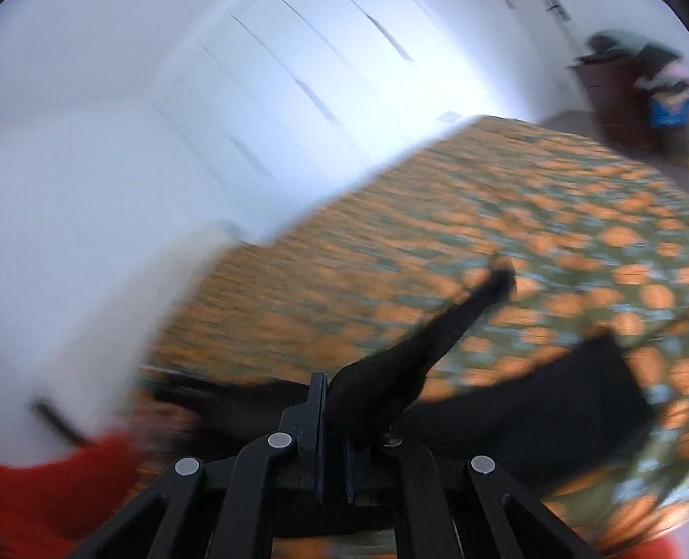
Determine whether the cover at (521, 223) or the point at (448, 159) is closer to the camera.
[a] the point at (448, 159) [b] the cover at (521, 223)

[b] the cover at (521, 223)

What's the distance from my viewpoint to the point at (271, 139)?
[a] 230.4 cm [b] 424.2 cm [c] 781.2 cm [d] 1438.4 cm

[a] 230.4 cm

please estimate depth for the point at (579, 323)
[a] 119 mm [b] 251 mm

[b] 251 mm

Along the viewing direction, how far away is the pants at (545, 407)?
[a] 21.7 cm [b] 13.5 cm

[a] 21.7 cm

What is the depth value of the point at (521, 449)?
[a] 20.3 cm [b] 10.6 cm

[a] 20.3 cm

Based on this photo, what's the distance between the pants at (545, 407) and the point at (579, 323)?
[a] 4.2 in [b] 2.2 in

[a] 4.2 in

